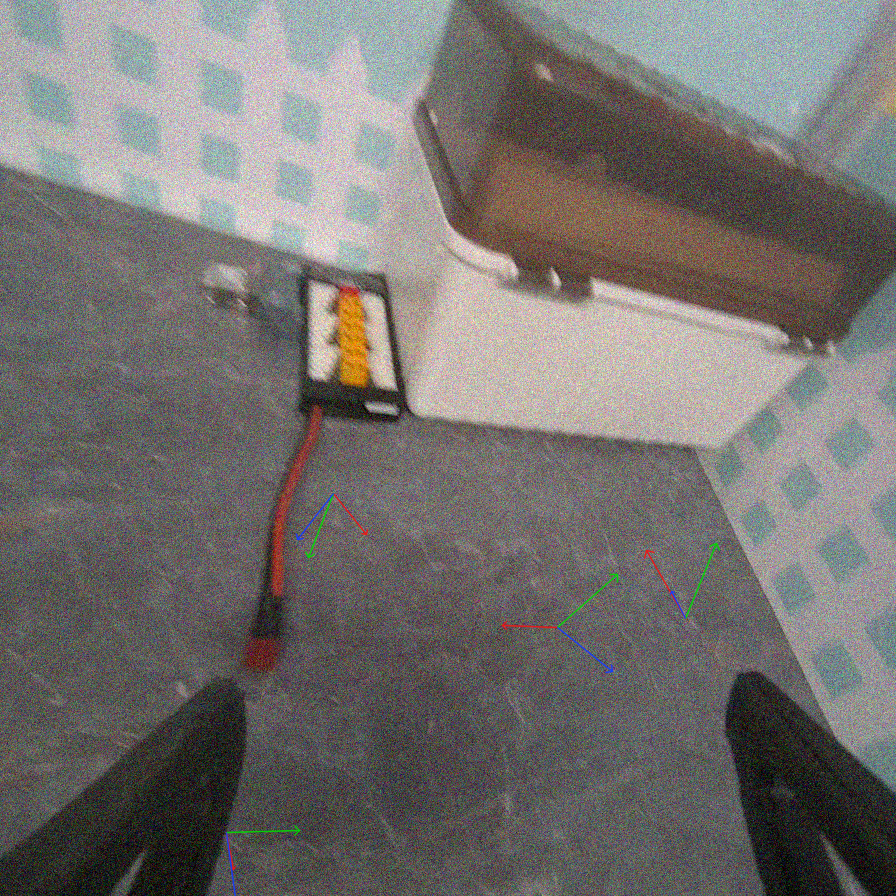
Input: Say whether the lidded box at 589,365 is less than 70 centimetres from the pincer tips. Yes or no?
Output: Yes
